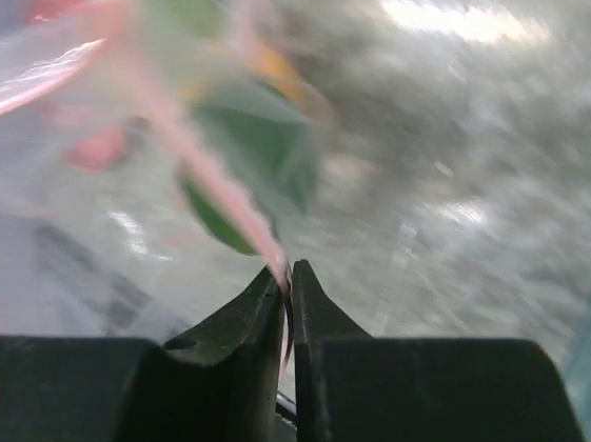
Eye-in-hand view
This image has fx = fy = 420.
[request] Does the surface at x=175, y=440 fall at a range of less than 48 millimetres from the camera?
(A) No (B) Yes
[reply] (B)
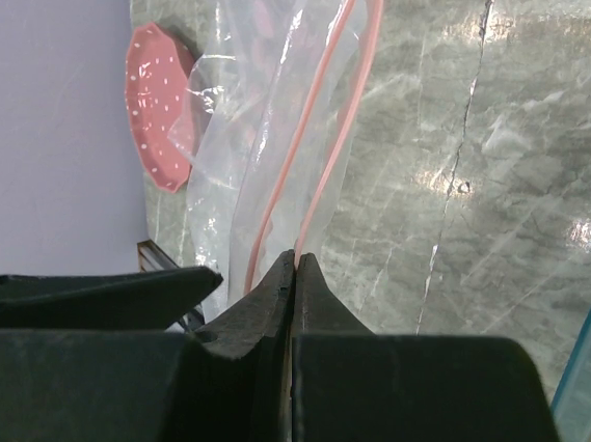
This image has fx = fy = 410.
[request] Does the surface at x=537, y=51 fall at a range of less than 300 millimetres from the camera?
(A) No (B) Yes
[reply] (B)
